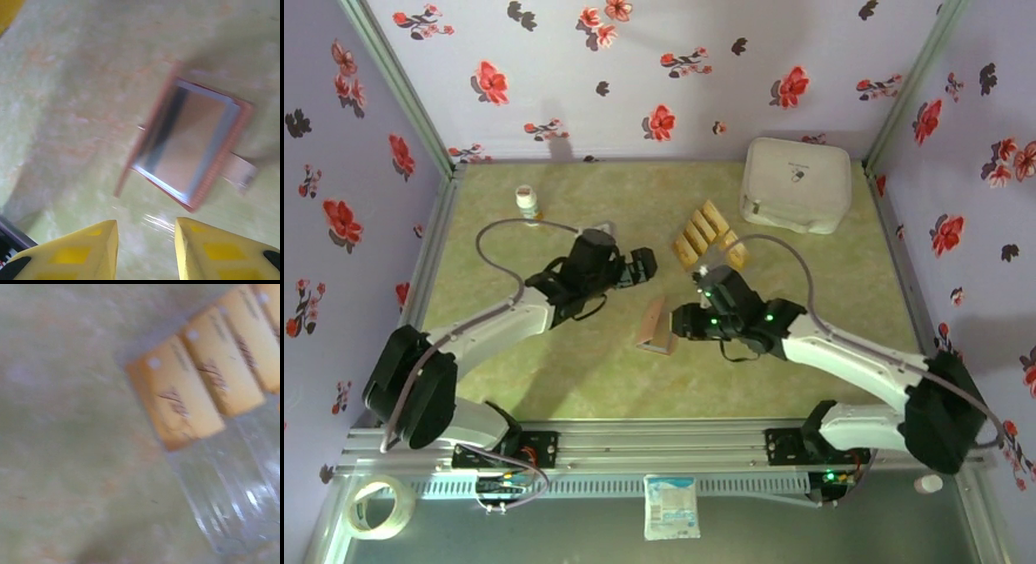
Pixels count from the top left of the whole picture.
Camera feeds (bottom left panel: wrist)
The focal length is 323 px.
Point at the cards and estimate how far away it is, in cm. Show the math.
Pixel: (233, 356)
Edges: (196, 315), (245, 410)
Size in the image = √((245 - 196)² + (410 - 315)²) = 107 px
True size ≈ 8.7 cm
Depth = focal length × true size / size in the image = 323 × 8.7 / 107 = 26.3 cm
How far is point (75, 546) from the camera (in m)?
0.23
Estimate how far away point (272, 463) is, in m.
0.28
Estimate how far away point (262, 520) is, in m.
0.28
